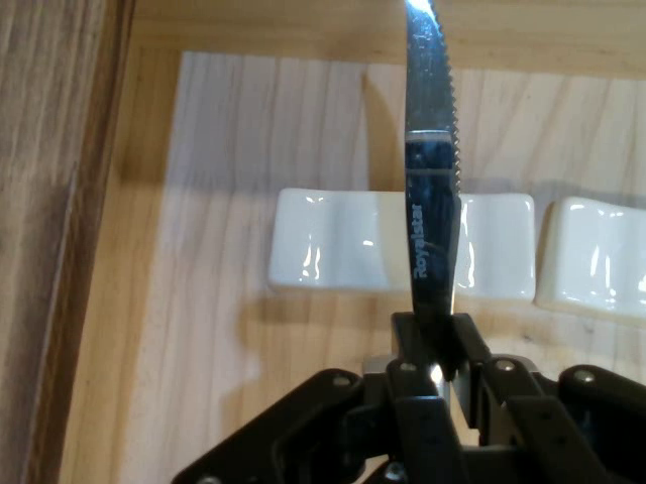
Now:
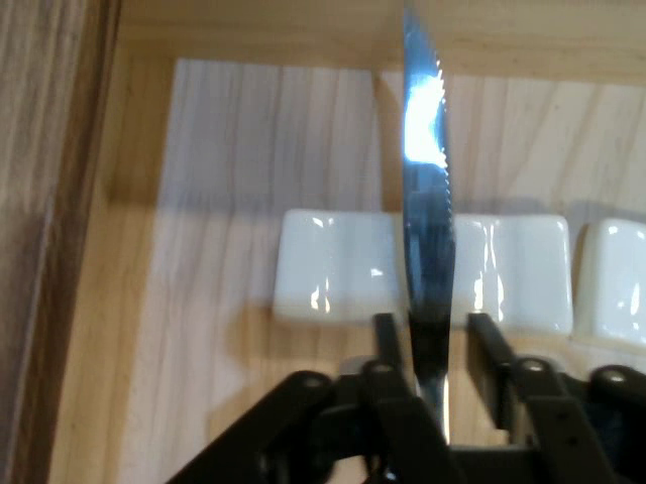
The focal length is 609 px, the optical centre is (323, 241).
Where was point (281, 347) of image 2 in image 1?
[276, 312]
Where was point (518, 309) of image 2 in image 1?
[487, 277]
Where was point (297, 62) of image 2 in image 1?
[292, 53]
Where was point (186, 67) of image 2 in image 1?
[191, 58]
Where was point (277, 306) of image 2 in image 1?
[272, 274]
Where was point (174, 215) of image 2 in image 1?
[180, 192]
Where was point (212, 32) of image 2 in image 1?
[214, 26]
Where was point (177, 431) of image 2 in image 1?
[182, 386]
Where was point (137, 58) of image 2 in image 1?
[147, 49]
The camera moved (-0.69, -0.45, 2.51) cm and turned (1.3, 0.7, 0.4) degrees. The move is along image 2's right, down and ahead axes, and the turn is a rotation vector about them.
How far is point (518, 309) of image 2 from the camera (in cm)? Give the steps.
Match in image 1: (487, 277)
Lens distortion: small
Without the rotation = (487, 277) rotated by (-1.3, -0.7, -0.4) degrees = (480, 290)
Shift in x = 480 - 518 = -38 px
Pixels from centre = 480 - 323 = 157 px
Depth = (focal length * move right - pixels from centre * move ahead) / shift = (609 * (-0.69) - 157 * 2.51) / (-38) = (-420.21 - 394.07) / (-38) = -814.28 / (-38) = 21.4 cm
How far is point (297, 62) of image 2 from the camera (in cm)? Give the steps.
Match in image 1: (292, 53)
Lens distortion: small
Without the rotation = (292, 53) rotated by (-1.3, -0.7, -0.4) degrees = (284, 68)
Shift in x = 284 - 297 = -13 px
Pixels from centre = 284 - 323 = -39 px
Depth = (focal length * move right - pixels from centre * move ahead) / shift = (609 * (-0.69) - (-39) * 2.51) / (-13) = (-420.21 - (-97.89)) / (-13) = -322.32 / (-13) = 24.8 cm
